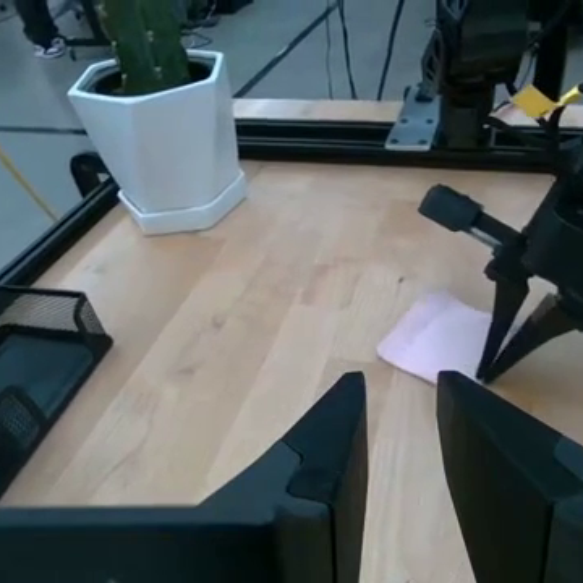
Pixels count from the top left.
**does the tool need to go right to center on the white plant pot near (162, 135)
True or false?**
False.

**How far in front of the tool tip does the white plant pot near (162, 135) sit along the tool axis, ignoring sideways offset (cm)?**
37.4 cm or so.

